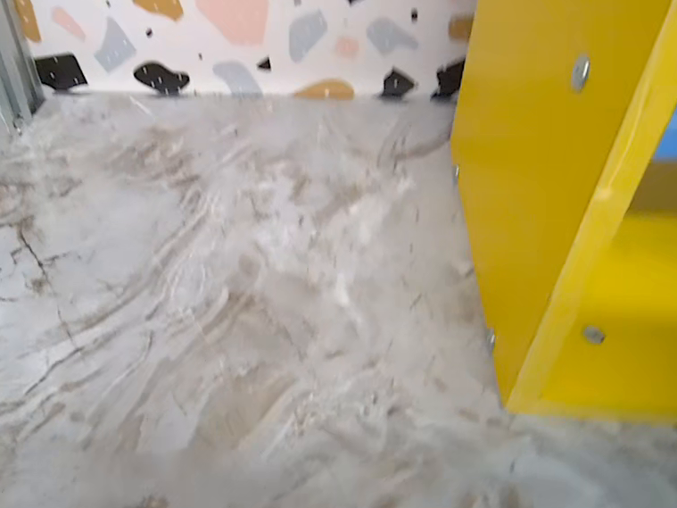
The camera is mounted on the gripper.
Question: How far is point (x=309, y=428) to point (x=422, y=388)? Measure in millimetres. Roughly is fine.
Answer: ~59 millimeters

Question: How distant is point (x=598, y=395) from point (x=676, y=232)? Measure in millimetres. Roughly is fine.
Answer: ~128 millimeters

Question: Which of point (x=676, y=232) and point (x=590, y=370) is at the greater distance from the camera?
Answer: Point (x=676, y=232)

